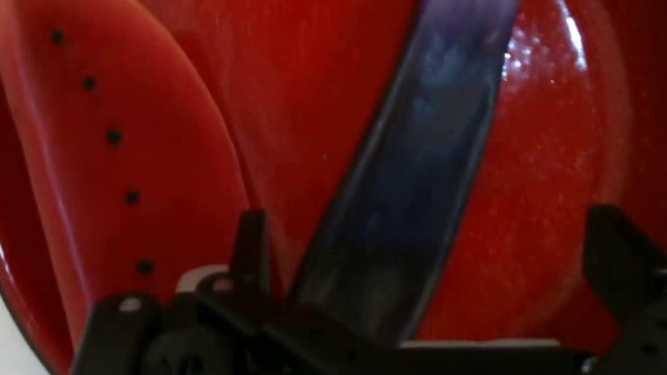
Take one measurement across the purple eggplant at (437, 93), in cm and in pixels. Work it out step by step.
Physical size ≈ 3.1 cm
Endpoints: (394, 76), (493, 117)
Size in pixels = √((493 − 394)² + (117 − 76)²) = 107 px
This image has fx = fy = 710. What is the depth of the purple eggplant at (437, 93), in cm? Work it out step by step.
Depth = focal length × physical size / size in pixels = 710 × 3.1 / 107 = 20.6 cm
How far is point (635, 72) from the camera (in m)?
0.228
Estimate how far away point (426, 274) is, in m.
0.207
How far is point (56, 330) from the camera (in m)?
0.229
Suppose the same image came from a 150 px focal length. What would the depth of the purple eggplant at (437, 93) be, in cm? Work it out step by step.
Depth = focal length × physical size / size in pixels = 150 × 3.1 / 107 = 4.3 cm
